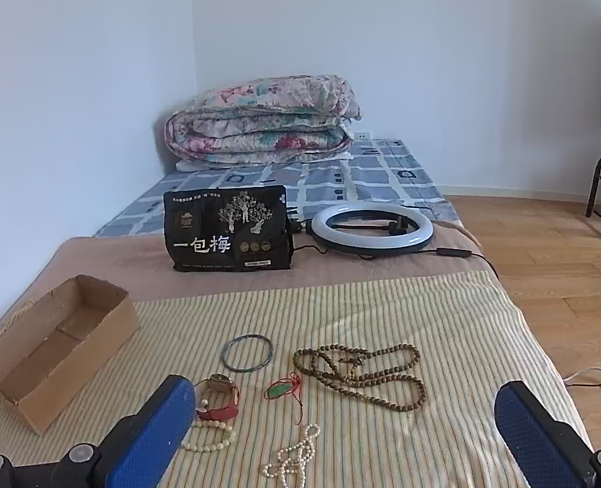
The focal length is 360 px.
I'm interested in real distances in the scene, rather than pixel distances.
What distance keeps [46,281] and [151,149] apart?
29.71 inches

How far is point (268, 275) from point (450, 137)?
146.9 centimetres

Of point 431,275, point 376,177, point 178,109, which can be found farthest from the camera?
point 178,109

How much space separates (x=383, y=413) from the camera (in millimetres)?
358

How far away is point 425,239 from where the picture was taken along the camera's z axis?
0.667 metres

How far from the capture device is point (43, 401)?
0.338 meters

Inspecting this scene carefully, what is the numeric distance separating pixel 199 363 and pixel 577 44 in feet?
7.324

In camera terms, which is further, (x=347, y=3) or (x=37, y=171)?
(x=347, y=3)

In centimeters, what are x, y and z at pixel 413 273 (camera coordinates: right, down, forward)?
(19.4, 5.0, 60.1)

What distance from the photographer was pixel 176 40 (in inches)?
54.70

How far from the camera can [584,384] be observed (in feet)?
2.192

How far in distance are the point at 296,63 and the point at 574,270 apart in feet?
5.071

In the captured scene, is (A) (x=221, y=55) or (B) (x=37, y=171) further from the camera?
(A) (x=221, y=55)

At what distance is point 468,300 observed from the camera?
0.512 meters

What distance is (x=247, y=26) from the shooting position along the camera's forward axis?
1.535 m

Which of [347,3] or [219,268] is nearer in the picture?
[219,268]

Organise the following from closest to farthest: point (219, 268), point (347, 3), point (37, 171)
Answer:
1. point (219, 268)
2. point (37, 171)
3. point (347, 3)

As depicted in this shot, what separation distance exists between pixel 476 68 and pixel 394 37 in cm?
44.3

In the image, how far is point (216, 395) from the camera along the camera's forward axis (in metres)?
0.402

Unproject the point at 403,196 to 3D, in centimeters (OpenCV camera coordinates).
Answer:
(28.8, -13.6, 98.9)

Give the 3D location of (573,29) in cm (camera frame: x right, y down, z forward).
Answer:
(141.4, -122.6, 128.7)

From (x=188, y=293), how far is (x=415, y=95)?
59.43 inches

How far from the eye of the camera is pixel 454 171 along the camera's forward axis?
1.778 metres
